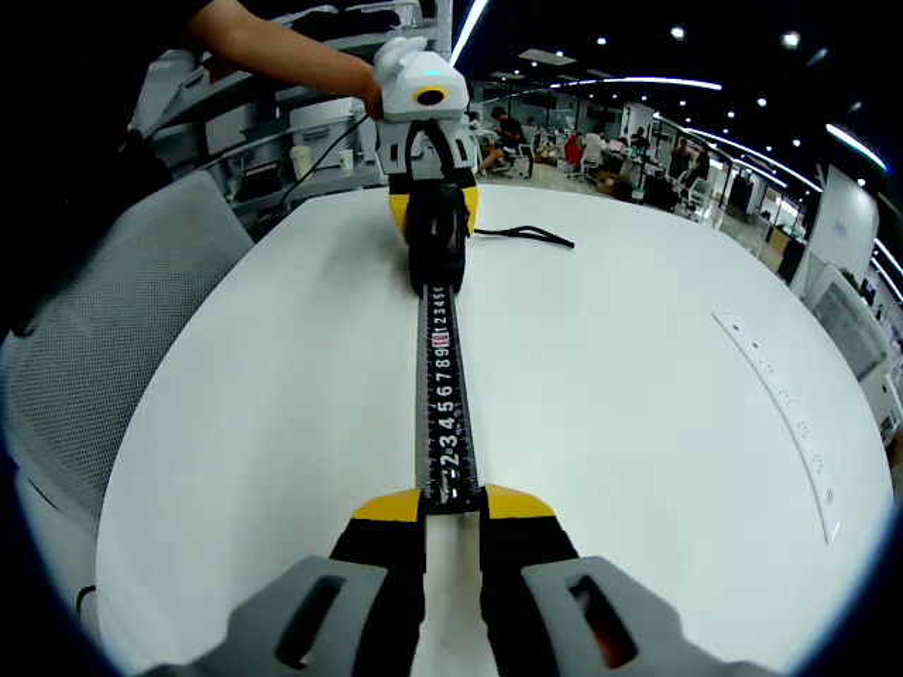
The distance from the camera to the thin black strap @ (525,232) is 35 cm.
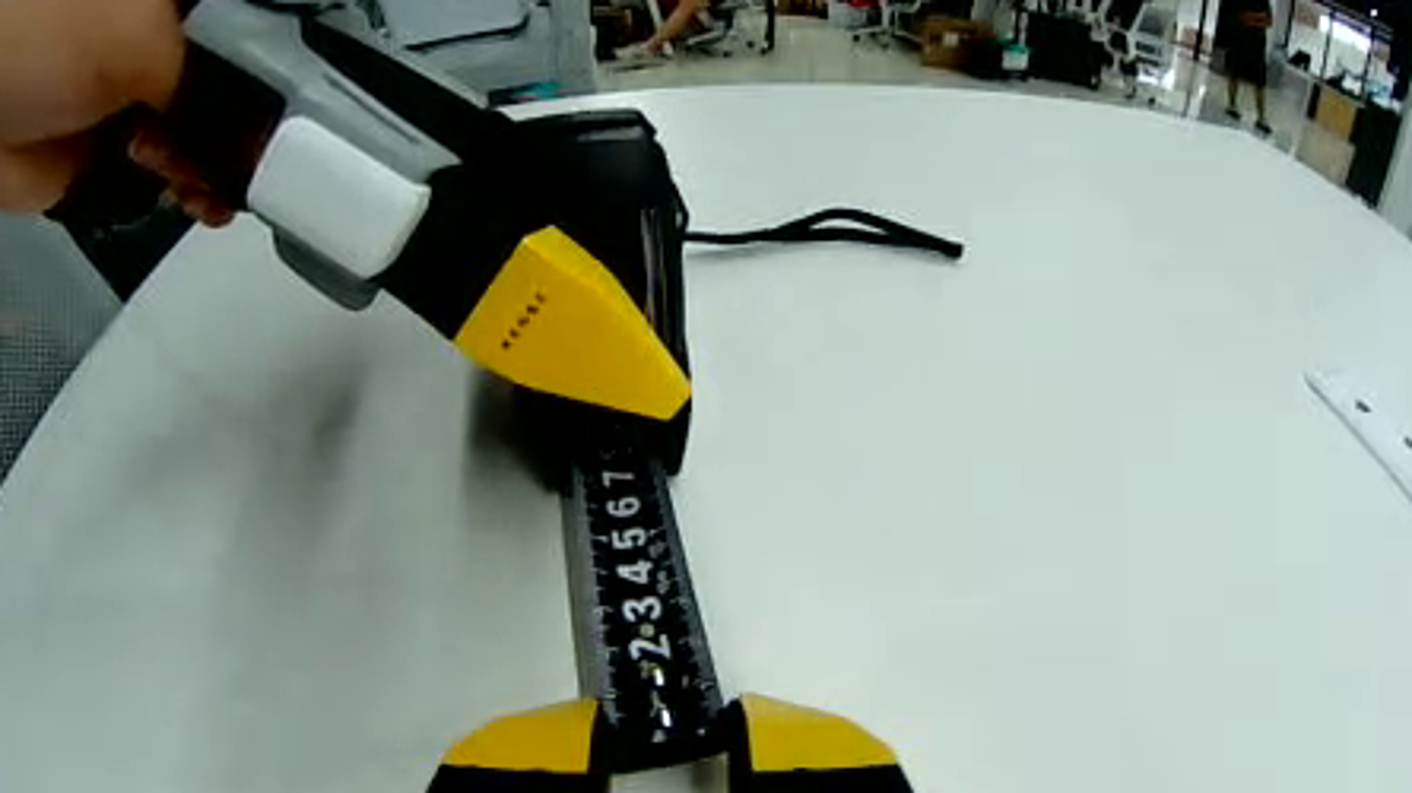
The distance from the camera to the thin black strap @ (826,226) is 29 cm.
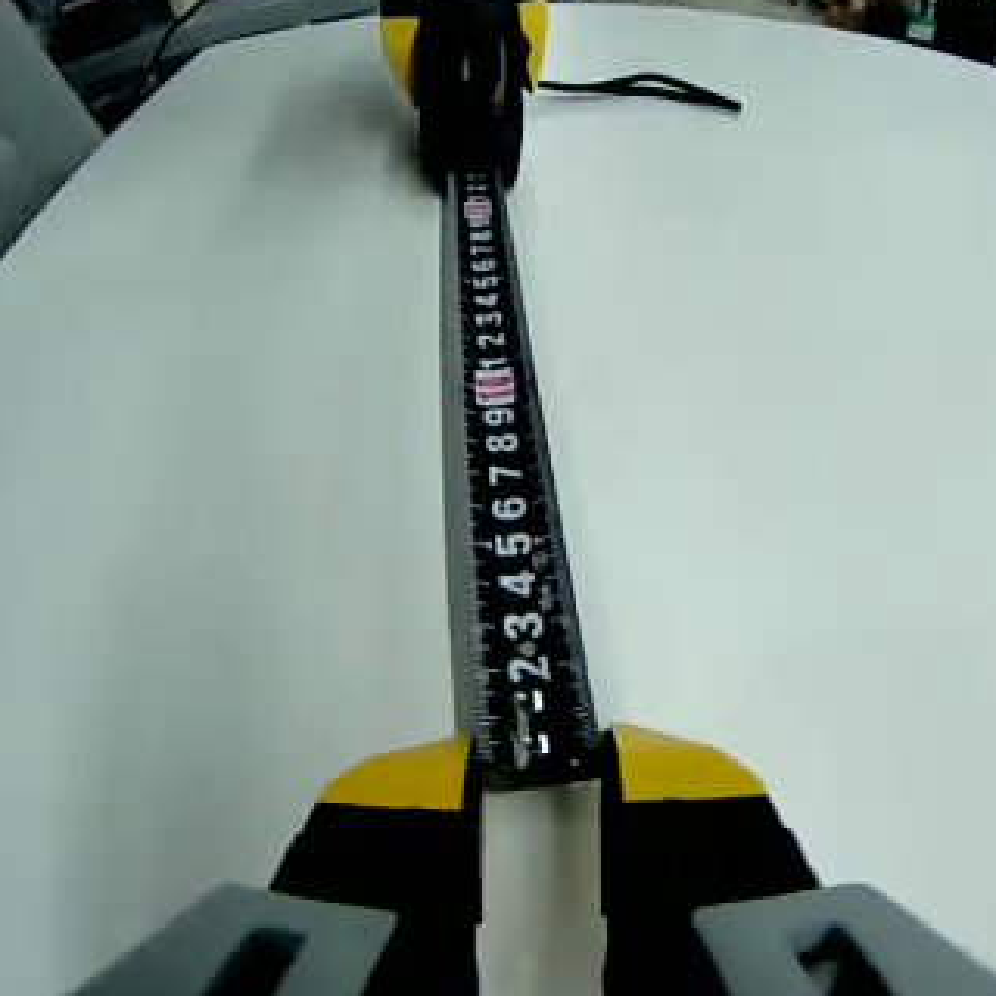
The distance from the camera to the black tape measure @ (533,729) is 12 cm.
